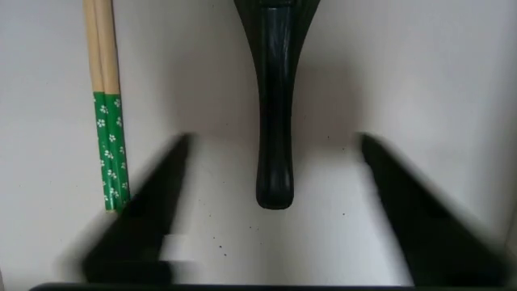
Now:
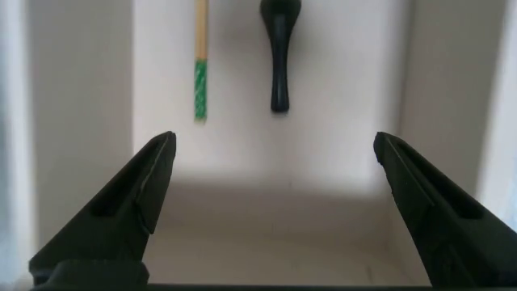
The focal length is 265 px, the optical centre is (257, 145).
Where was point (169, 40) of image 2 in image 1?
[32, 51]
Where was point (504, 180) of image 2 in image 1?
out of view
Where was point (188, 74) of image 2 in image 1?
[84, 125]
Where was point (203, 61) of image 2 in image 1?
[111, 98]
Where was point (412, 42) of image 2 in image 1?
out of view
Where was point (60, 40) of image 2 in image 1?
out of view
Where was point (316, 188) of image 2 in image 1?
out of view
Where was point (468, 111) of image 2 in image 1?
out of view
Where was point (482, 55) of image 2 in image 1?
out of view
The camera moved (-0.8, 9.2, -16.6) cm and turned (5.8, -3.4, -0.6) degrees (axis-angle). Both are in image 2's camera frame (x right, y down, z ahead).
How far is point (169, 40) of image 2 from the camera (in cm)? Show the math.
In image 1: (32, 51)
Lens distortion: small
Corrected for the turn = (32, 51) rotated by (-5.8, 3.4, 0.6) degrees = (65, 82)
Disparity in x = 65 - 169 = -104 px
Pixels from centre = 65 - 257 = -192 px
Depth = (focal length × move right - pixels from centre × move ahead) / disparity = (265 × (-0.8) - (-192) × (-16.6)) / (-104) = (-212 - 3187.2) / (-104) = -3399.2 / (-104) = 32.7 cm
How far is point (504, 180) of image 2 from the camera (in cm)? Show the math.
In image 1: out of view, so can't triangulate
Estimated depth ≈ 17.2 cm
